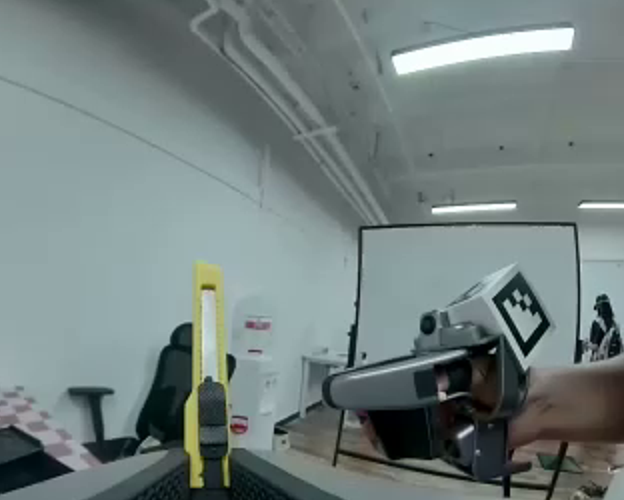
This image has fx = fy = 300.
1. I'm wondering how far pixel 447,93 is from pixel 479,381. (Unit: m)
3.75 m
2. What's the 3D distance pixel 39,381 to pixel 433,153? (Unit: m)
4.98 m
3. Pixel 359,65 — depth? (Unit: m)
3.10 m
